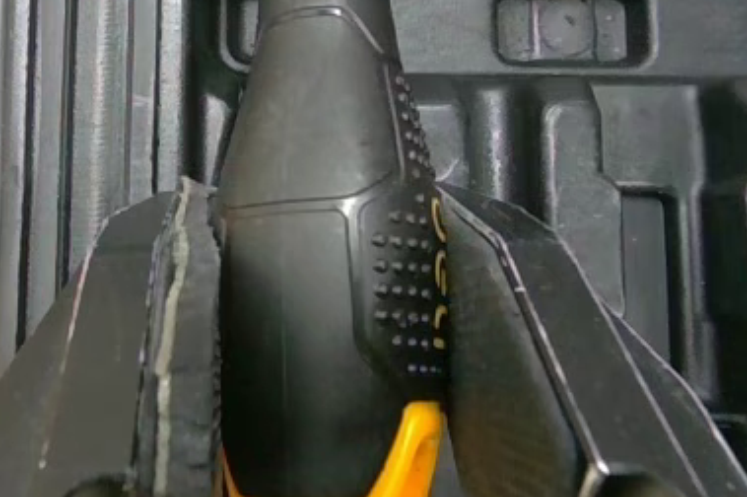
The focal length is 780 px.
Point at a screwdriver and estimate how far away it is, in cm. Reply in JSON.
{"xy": [334, 235], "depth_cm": 7.8}
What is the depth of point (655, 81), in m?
0.121
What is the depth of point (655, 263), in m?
0.118
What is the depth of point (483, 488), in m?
0.072
